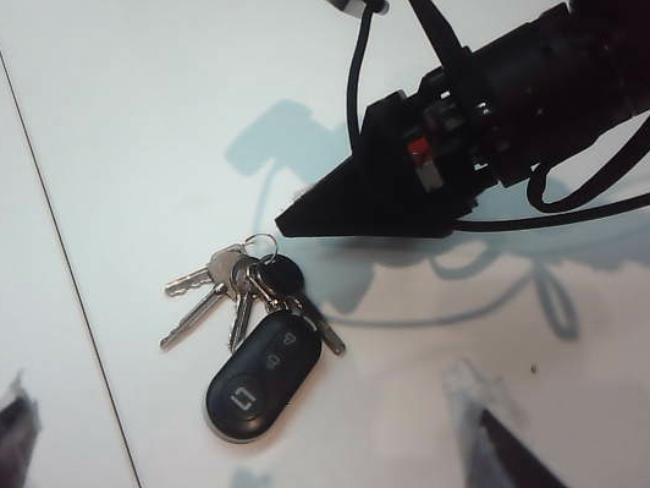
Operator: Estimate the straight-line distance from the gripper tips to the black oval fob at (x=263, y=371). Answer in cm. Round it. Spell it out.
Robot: eighteen centimetres
